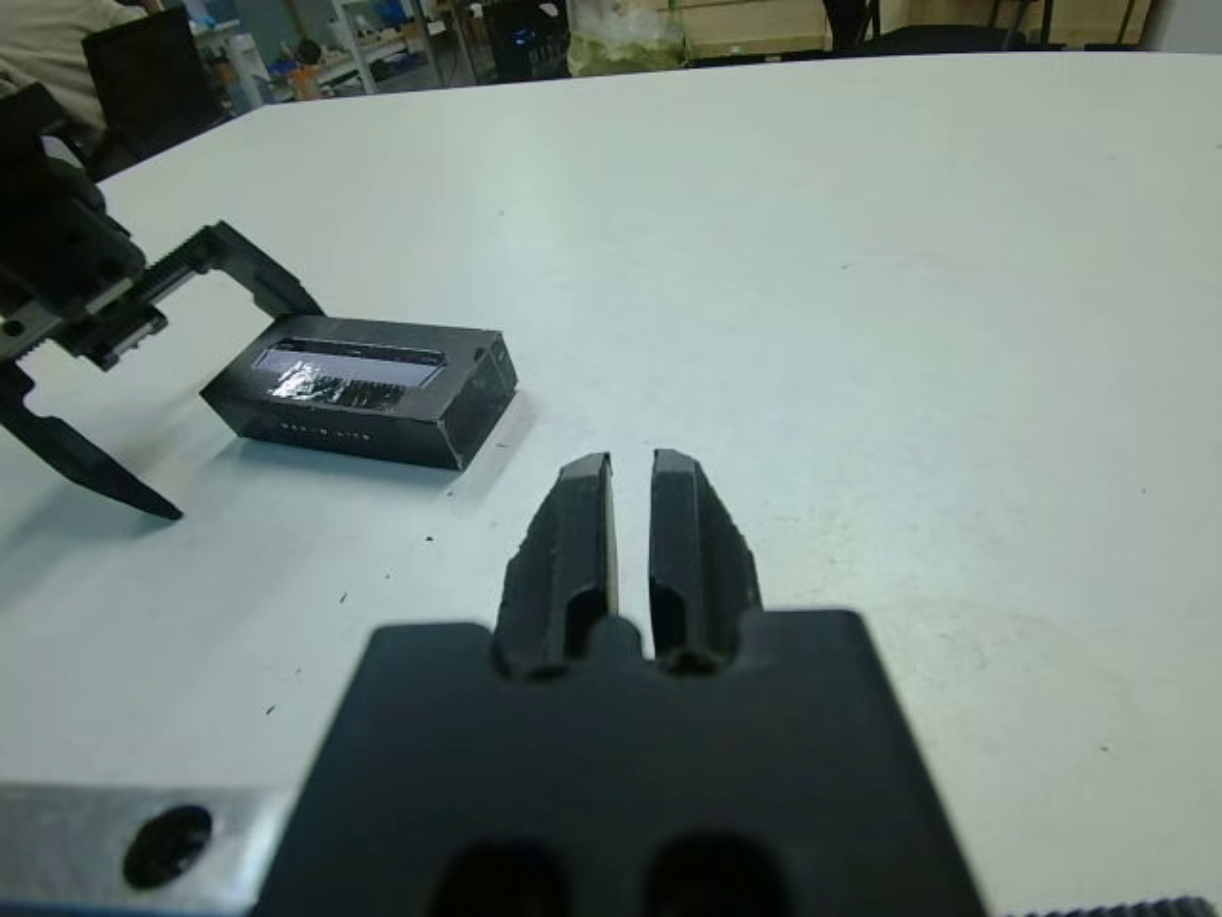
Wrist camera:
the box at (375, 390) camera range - 8.4 in
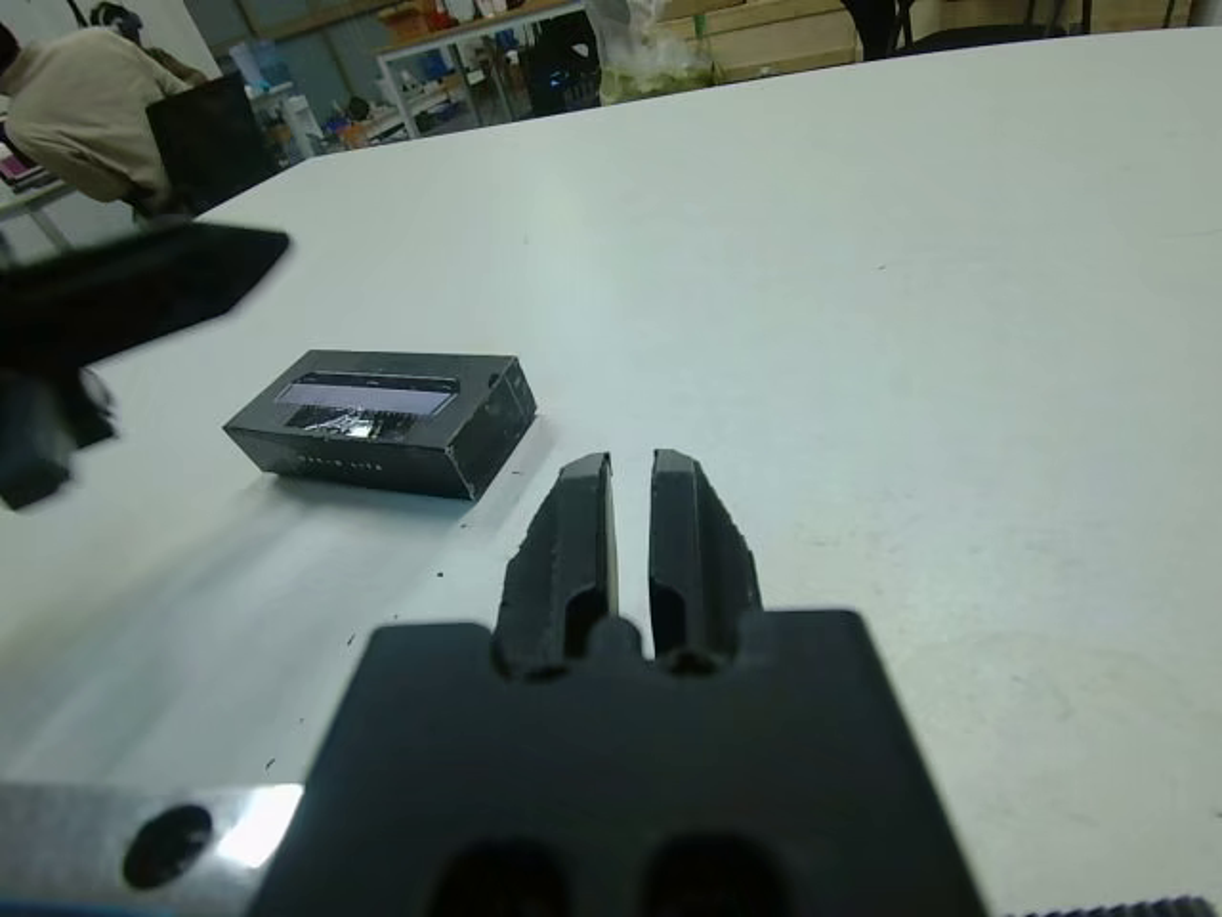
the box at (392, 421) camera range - 8.2 in
